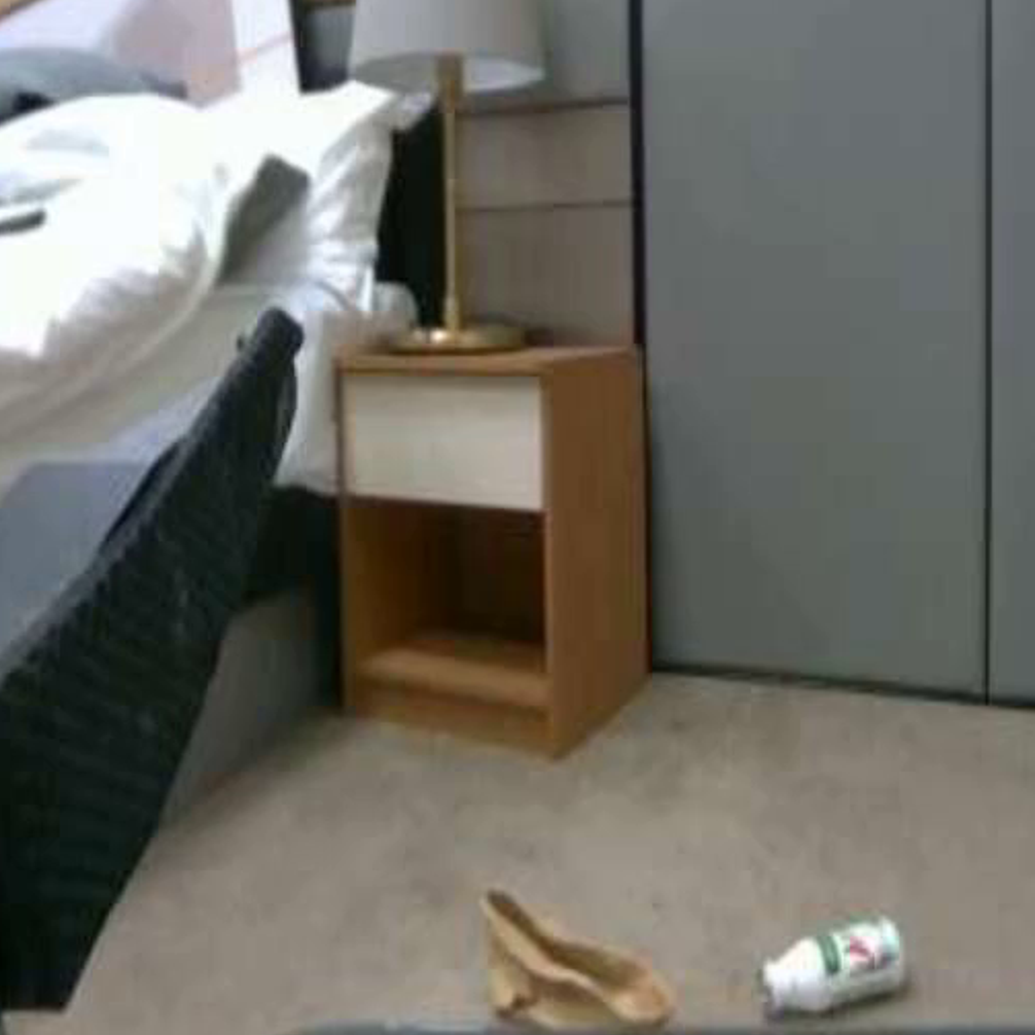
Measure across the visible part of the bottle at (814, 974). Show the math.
True span ≈ 12.6 cm
Edges: (763, 990), (902, 948)
Apparent span = √((902 - 763)² + (990 - 948)²) = 145 px
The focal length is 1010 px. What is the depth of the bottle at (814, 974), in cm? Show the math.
Depth = focal length · true span / apparent span = 1010 · 12.6 / 145 = 87.8 cm
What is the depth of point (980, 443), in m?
1.46
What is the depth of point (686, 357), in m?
1.58
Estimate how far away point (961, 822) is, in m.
1.16
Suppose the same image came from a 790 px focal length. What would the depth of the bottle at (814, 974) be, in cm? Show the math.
Depth = focal length · true span / apparent span = 790 · 12.6 / 145 = 68.6 cm
